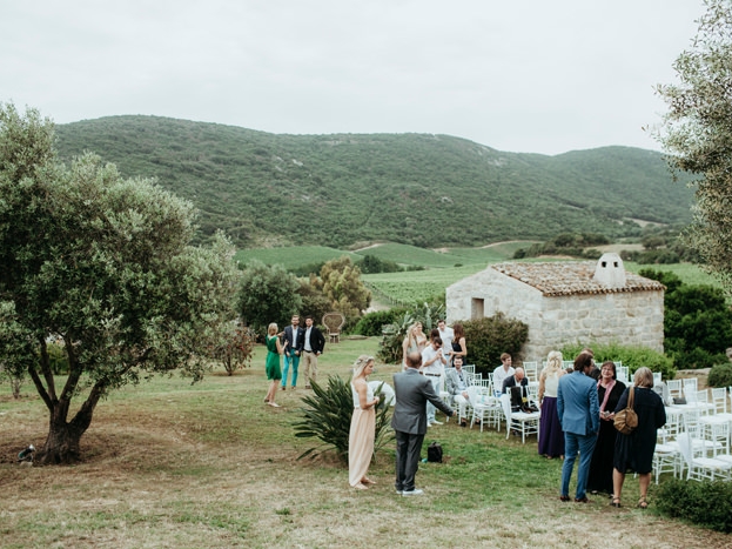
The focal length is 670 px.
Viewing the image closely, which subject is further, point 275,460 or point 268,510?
point 275,460

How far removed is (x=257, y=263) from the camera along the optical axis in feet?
129

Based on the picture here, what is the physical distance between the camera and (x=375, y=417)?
9.29 metres

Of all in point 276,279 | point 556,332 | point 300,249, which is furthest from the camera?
point 300,249

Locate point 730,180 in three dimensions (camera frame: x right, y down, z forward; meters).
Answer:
(4.84, -1.25, 8.83)

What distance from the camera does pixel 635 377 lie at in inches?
329

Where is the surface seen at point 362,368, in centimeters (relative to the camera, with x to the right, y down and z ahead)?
(-5, 124, 884)

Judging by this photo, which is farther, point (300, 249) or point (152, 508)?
point (300, 249)

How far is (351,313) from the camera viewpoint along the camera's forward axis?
147 feet

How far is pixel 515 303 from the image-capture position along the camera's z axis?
20.3 metres

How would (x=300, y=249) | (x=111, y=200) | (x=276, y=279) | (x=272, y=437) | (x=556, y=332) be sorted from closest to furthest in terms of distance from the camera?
(x=111, y=200) → (x=272, y=437) → (x=556, y=332) → (x=276, y=279) → (x=300, y=249)

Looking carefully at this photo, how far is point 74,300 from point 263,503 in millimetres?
3843

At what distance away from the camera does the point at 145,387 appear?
758 inches

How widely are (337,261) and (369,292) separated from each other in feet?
13.6

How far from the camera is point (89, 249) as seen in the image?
31.1ft

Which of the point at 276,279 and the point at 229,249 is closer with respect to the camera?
the point at 229,249

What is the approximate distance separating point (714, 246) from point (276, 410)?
9.27 m

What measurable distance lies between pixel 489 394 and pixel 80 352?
27.2 feet

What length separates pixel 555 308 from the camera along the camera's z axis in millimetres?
19497

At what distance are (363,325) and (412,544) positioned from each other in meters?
34.0

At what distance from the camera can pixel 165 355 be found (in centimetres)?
965

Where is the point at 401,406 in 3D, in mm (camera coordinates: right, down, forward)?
(452, 1686, 8572)

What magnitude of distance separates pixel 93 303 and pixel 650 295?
17847 millimetres
